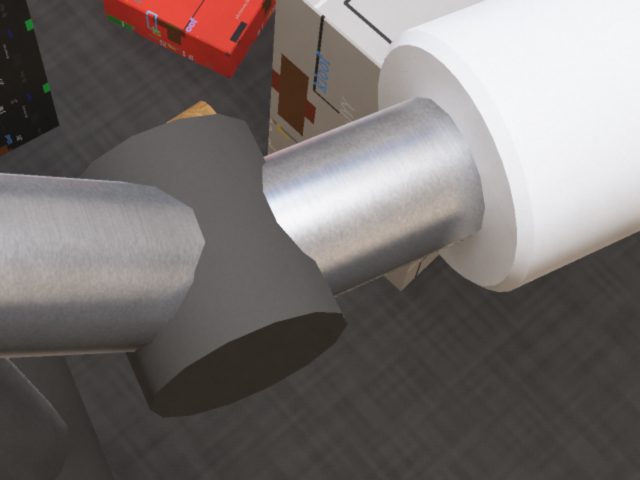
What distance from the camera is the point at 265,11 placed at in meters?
0.660

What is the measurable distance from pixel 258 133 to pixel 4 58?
0.460 feet

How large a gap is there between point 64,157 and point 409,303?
18.8cm

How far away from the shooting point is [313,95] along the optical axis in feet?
1.761

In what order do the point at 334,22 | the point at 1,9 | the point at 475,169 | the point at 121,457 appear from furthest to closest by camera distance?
the point at 121,457, the point at 1,9, the point at 334,22, the point at 475,169

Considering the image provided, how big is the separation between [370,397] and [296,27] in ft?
0.612

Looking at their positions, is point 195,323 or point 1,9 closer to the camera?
point 195,323

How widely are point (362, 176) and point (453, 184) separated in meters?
0.024

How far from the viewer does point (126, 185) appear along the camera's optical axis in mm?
288

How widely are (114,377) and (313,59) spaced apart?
0.184 metres

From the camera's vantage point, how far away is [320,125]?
553 millimetres

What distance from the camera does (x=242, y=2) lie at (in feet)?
2.124

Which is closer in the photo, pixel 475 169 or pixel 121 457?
pixel 475 169

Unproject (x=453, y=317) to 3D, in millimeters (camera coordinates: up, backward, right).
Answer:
(-38, -614, 65)

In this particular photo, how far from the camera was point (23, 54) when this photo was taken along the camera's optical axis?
0.570 metres

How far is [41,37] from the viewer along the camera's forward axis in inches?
26.03

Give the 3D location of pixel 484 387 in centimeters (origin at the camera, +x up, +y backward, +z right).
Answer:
(-7.0, -60.1, 7.8)

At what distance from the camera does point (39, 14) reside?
66.7 cm

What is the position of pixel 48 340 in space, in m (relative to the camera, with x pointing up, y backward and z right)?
(-0.021, -0.268, -0.058)

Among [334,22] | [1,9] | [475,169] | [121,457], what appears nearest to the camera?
[475,169]

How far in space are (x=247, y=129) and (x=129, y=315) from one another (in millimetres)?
64

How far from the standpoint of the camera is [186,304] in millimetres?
286
